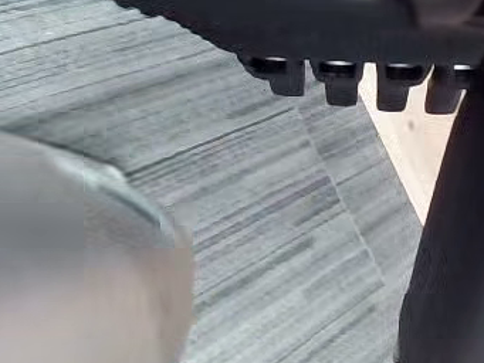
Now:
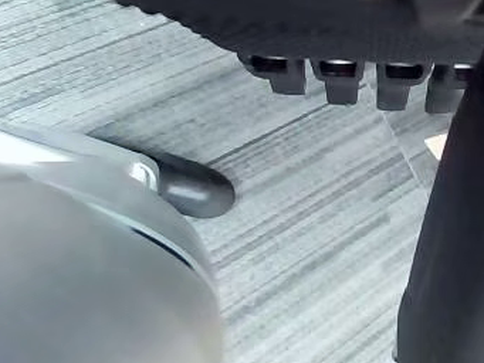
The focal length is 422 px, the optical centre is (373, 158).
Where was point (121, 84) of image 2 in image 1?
[19, 92]
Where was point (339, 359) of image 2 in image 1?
out of view
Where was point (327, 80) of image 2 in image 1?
on the gripper
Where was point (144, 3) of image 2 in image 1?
on the gripper
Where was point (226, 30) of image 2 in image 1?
on the gripper
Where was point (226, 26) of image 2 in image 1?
on the gripper
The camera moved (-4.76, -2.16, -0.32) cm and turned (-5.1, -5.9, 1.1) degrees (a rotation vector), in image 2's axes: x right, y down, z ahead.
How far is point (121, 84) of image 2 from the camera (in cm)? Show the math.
Same point in image 1: (19, 92)
Lens distortion: small
Corrected for the turn = (19, 92) rotated by (5.1, 5.9, -1.1) degrees = (81, 65)
Disparity in x = 81 - 121 = -40 px
Pixels from centre = 81 - 373 = -292 px
Depth = (focal length · move right - pixels from centre · move ahead) / disparity = (422 · (-4.76) - (-292) · (-0.32)) / (-40) = (-2008.72 - 93.44) / (-40) = -2102.16 / (-40) = 52.6 cm
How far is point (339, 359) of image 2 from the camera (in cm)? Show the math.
Same point in image 1: out of view, so can't triangulate
Depth by eye ≈ 61.4 cm
